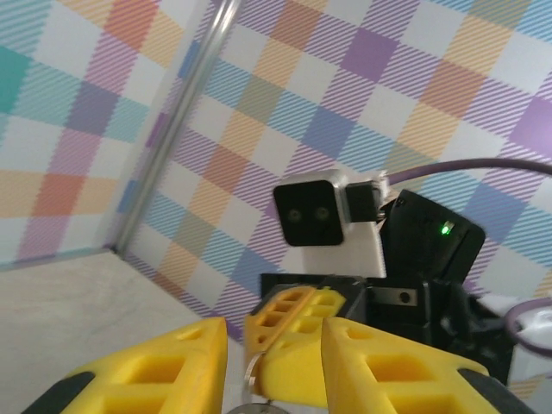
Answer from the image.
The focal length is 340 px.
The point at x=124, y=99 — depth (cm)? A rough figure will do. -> 67 centimetres.
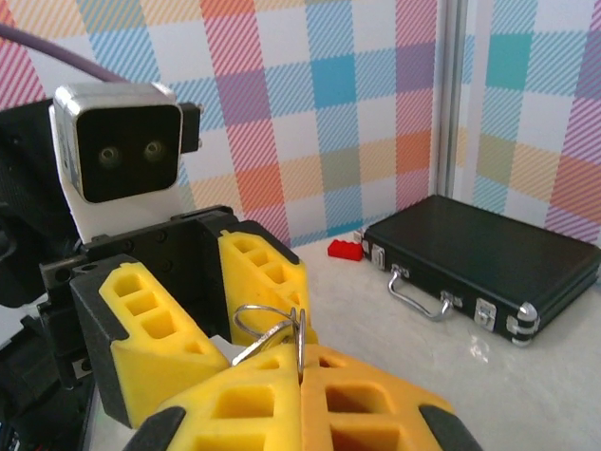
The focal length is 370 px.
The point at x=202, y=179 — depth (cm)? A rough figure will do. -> 70 centimetres.
